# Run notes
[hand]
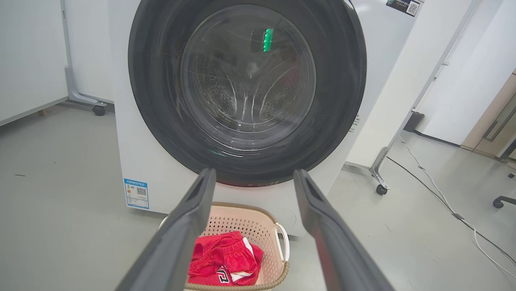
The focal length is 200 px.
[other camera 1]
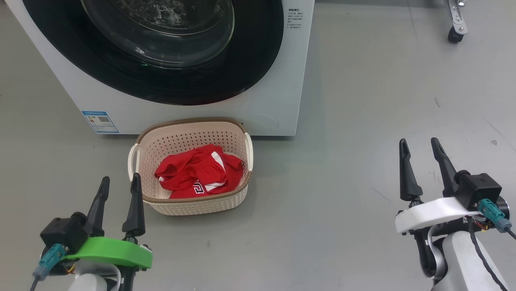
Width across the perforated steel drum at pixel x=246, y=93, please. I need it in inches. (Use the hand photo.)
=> 11.6 inches
